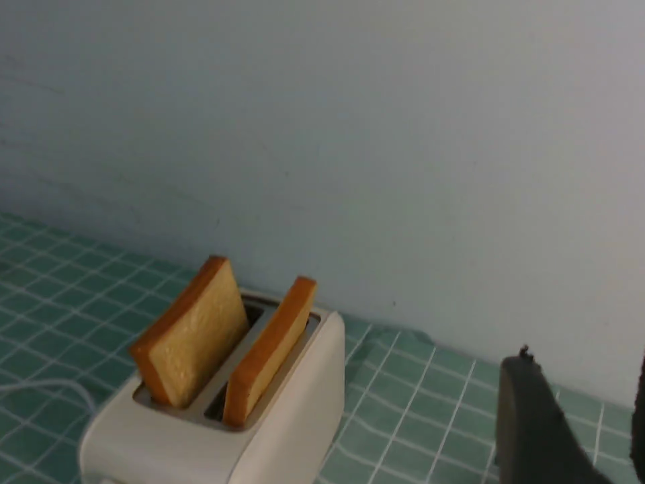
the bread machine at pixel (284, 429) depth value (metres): 0.426
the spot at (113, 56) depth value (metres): 0.747
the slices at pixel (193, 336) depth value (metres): 0.444
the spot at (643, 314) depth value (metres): 0.601
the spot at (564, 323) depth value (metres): 0.650
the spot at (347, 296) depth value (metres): 0.776
